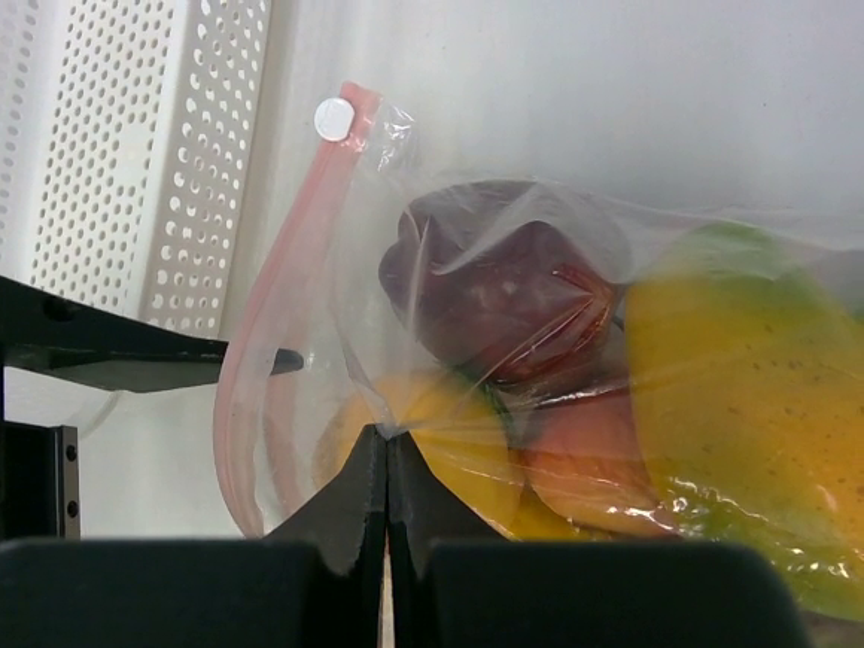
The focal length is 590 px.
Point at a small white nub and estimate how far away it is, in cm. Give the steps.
Location: (335, 112)
Edge pixels: (334, 99), (334, 140)
Apparent size = 140 − 99 = 41 px
True size ≈ 1.5 cm
Depth = focal length × true size ÷ apparent size = 590 × 1.5 ÷ 41 = 21.6 cm
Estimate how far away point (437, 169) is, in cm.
29.2
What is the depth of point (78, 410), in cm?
38.0
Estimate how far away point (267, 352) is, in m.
0.206
